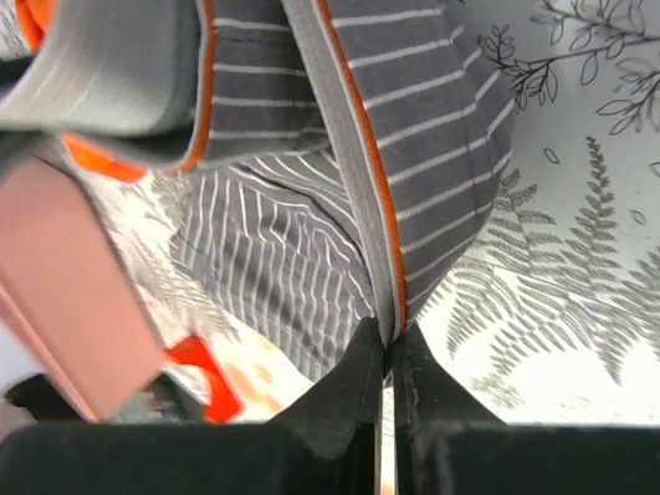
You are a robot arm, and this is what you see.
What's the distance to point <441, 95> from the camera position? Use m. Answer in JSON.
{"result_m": 0.11}
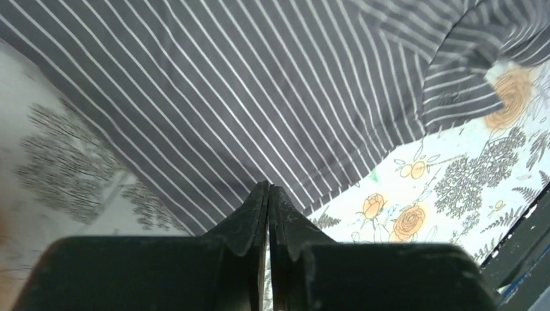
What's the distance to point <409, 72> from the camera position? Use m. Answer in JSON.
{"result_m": 0.16}
